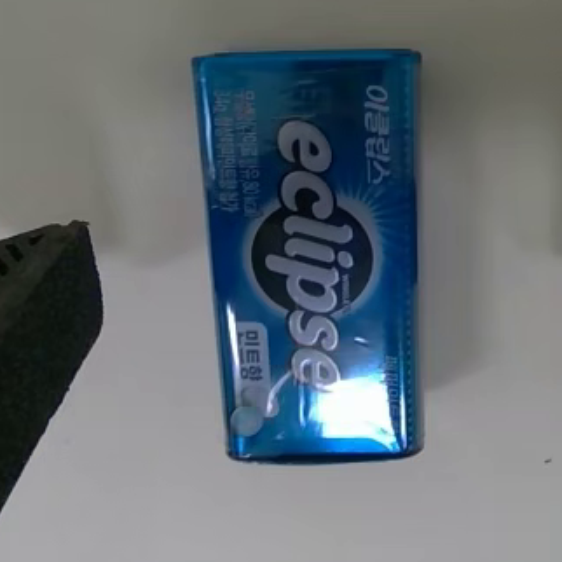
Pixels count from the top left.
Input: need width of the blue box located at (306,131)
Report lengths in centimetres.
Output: Around 3.6 centimetres
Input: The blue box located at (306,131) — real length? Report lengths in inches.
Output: Around 2.9 inches
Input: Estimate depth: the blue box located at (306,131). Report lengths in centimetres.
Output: Around 11.6 centimetres
